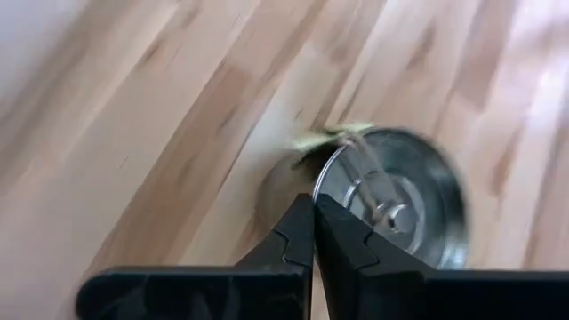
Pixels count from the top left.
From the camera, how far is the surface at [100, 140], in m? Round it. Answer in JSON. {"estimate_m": 0.18}
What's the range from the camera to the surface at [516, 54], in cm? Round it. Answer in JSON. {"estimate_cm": 30}
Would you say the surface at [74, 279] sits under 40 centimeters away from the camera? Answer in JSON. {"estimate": true}
